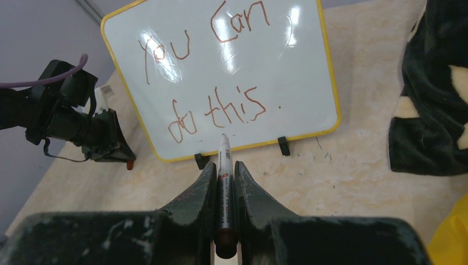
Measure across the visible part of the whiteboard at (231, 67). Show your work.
Real size ~ 34.5 cm
Opposite edges: (126, 86), (328, 50)
Size in the image = sqrt((328 - 126)**2 + (86 - 50)**2) = 205 px
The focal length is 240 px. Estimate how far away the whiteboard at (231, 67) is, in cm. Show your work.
Distance from the camera = focal length * real size / size in the image = 240 * 34.5 / 205 = 40.4 cm
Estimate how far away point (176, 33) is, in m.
0.375
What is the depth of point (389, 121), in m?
0.373
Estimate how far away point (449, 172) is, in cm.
30.2
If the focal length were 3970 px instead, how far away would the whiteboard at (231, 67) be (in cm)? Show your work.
Distance from the camera = focal length * real size / size in the image = 3970 * 34.5 / 205 = 668.1 cm
